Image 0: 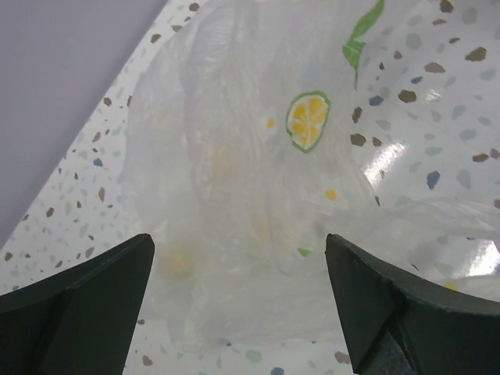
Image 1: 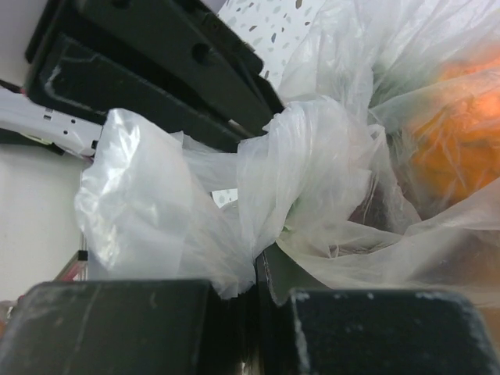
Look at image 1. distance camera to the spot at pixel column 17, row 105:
374 millimetres
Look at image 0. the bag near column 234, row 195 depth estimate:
381 millimetres
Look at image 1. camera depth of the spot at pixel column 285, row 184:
122 millimetres
